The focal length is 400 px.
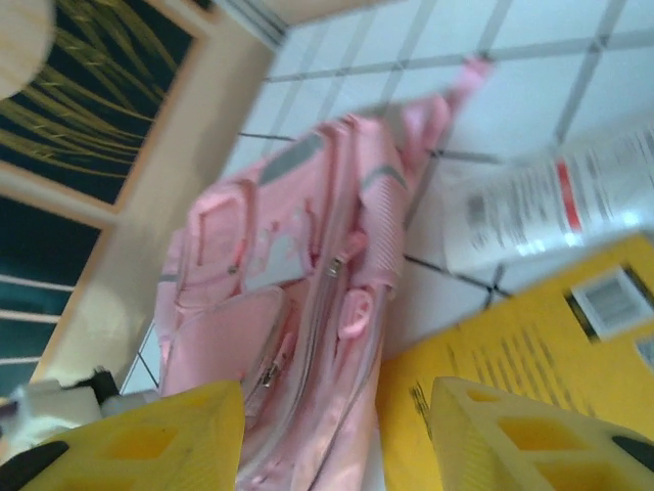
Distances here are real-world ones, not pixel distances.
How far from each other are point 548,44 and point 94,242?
26.10 inches

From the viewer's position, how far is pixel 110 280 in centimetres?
68.0

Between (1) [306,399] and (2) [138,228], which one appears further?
(2) [138,228]

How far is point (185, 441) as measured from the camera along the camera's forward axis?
6.4 cm

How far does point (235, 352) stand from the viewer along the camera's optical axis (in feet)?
1.197

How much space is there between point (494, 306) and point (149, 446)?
0.825 ft

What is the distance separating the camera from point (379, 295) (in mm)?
293

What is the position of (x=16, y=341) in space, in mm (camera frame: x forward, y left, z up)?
(622, 483, -142)

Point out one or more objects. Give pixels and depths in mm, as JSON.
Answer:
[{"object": "book", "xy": [512, 349], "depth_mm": 253}, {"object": "backpack", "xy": [296, 307], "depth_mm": 343}]

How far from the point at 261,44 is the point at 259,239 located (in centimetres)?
46.6

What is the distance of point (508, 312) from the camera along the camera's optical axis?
26.7 centimetres

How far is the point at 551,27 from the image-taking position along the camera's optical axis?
0.331m

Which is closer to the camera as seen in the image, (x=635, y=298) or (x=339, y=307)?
(x=635, y=298)

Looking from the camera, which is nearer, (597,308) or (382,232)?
(597,308)

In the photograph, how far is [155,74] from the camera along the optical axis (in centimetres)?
63.5

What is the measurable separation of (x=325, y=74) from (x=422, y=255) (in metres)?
0.329

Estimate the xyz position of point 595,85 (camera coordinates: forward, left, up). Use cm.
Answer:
(29.0, -19.5, 11.9)

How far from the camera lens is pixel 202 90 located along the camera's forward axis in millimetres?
683
